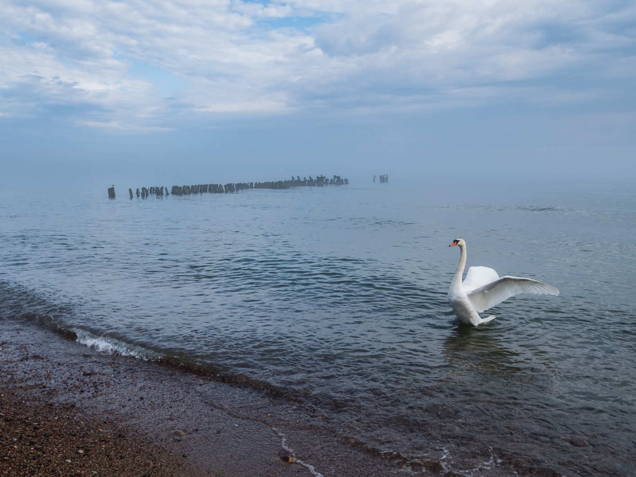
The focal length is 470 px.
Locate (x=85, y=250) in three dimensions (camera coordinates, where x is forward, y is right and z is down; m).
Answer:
(20.38, -10.23, 0.53)

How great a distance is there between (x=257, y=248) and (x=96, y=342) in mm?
11980

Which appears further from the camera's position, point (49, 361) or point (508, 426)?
point (49, 361)

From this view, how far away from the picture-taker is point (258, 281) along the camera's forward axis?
15074 millimetres

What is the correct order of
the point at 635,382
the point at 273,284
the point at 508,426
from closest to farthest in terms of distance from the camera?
the point at 508,426 < the point at 635,382 < the point at 273,284

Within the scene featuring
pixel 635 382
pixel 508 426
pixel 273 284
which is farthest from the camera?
pixel 273 284

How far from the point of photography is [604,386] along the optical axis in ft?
25.8

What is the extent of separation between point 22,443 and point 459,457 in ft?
17.1

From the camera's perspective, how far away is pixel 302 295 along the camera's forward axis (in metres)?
13.3

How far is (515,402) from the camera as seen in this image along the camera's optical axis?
726 cm

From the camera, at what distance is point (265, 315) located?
1149 cm

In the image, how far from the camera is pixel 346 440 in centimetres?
608

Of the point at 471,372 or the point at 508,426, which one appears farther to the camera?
the point at 471,372

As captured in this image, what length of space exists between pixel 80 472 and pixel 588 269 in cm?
1746

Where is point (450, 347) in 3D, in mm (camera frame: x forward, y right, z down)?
(9586, 2701, 2218)

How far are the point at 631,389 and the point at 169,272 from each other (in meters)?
13.3

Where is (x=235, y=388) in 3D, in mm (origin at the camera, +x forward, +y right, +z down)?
(7607, -1355, 2445)

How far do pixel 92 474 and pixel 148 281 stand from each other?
10230 mm

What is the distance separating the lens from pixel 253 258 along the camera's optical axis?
18.8 m

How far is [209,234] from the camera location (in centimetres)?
2584

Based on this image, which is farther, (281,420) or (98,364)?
(98,364)

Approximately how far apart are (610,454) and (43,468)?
21.9 feet

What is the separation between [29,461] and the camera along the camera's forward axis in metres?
5.02
